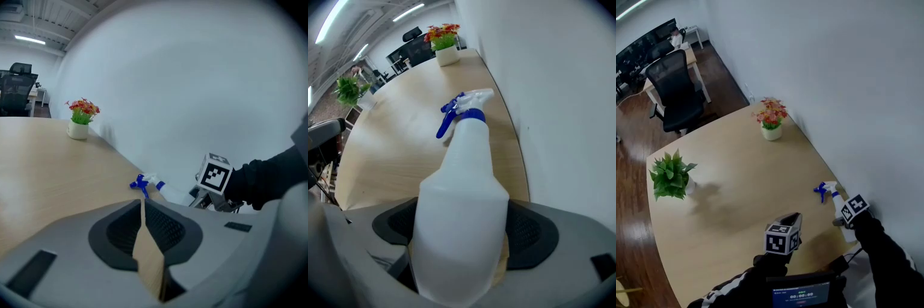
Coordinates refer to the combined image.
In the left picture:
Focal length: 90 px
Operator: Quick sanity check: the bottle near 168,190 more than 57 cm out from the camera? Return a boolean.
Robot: False
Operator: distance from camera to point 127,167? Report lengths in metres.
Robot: Roughly 0.415 m.
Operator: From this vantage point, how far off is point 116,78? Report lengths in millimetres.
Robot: Roughly 454 mm.
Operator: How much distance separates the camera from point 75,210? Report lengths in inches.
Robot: Roughly 6.0 in.
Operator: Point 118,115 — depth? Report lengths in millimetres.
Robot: Roughly 461 mm.
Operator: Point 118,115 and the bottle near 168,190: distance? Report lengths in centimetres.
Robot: Roughly 45.4 cm.
